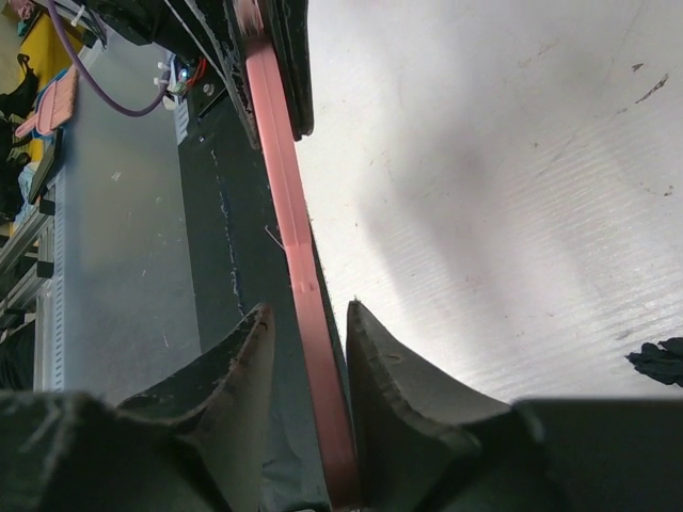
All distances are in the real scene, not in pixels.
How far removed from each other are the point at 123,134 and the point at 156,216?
19.3 cm

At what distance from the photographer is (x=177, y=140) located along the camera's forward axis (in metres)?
0.55

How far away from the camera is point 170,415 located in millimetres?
62

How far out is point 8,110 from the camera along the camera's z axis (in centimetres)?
249.9

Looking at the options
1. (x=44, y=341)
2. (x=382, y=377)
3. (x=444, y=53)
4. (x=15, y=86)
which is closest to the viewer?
(x=382, y=377)

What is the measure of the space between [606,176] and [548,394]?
4.69 inches

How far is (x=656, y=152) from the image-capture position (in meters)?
0.24

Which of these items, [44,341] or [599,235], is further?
[44,341]

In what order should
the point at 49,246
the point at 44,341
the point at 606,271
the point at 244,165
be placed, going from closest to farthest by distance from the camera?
the point at 606,271 → the point at 244,165 → the point at 44,341 → the point at 49,246

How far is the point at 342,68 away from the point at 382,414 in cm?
37.2

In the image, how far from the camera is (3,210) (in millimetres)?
2172

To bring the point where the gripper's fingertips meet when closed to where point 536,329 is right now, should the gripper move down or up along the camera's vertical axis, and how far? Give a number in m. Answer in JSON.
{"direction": "down", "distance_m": 0.021}

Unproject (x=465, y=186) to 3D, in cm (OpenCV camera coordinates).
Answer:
(7.9, -4.5, 30.1)

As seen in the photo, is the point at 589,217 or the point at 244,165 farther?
the point at 244,165

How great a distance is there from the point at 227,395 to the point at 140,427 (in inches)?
1.43

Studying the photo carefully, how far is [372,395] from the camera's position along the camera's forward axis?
7.7 centimetres

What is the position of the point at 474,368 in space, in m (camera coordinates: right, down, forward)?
(0.078, 0.066, 0.275)

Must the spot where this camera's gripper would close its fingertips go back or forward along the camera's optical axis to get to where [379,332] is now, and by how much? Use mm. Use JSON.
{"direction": "back", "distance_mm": 34}

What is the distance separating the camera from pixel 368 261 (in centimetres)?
33.7

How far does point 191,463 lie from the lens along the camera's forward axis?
0.05 meters

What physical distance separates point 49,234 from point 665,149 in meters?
0.86

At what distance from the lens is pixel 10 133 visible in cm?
234.8

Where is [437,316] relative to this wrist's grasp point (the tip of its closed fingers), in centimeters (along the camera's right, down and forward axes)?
(7.1, 1.9, 14.7)

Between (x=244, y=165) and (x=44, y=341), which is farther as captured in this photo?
(x=44, y=341)

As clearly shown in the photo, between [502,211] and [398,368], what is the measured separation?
21.5 cm

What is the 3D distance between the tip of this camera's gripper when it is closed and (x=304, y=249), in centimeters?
2.4

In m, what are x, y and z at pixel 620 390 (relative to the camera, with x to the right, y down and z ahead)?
(0.135, 0.065, 0.229)
